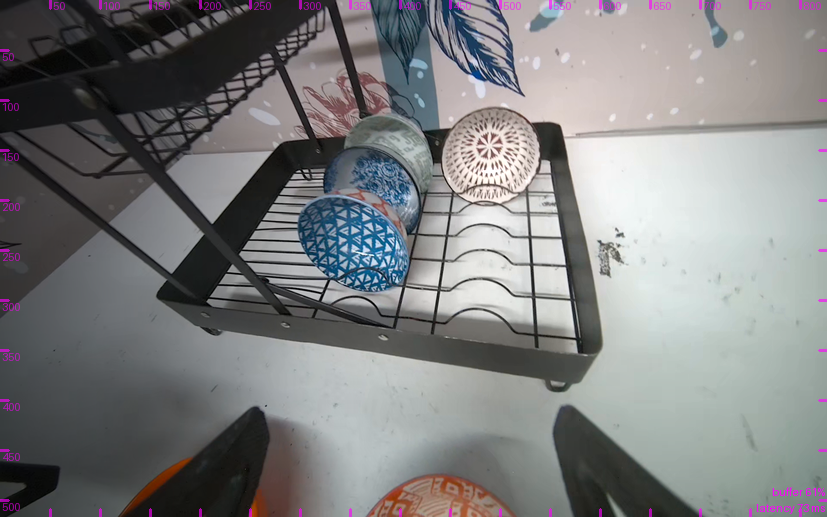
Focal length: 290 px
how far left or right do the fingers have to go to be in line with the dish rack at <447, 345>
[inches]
My estimate is 1 in right.
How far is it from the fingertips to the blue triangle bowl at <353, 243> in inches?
It measures 9 in.
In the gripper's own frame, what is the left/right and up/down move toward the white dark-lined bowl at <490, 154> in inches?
Go 4 in right and 1 in up.
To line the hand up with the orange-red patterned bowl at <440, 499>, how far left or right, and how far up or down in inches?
1 in right and 4 in down, then it's aligned.
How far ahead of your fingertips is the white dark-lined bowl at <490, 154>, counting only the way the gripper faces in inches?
Approximately 13 in.
